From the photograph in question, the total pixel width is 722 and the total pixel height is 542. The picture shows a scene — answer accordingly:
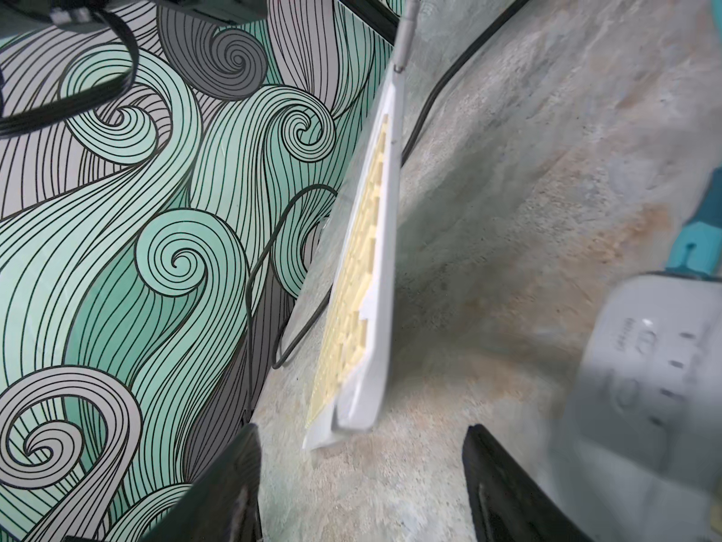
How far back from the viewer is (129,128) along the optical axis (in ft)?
1.451

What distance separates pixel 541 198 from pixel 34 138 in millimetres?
589

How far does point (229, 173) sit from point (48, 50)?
0.826 feet

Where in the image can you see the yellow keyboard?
[367, 263]

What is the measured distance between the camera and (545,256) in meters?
0.137

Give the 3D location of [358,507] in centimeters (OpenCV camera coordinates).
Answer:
(-0.1, 13.0, 18.0)

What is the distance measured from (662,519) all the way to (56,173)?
24.32 inches

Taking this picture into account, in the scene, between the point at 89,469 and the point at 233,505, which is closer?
the point at 233,505

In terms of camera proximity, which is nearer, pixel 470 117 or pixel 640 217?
pixel 640 217

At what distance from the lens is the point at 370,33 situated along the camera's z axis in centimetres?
62.0

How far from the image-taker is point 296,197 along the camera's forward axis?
1.818ft

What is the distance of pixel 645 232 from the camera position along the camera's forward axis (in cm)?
10.8

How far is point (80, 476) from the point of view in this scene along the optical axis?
0.424 metres

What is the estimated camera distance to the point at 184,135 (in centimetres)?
47.5

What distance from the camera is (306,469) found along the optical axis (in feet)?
0.828

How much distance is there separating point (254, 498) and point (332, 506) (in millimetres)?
141

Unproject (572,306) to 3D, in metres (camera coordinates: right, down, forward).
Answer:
(0.083, 0.013, 0.120)

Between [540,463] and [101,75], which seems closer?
[540,463]
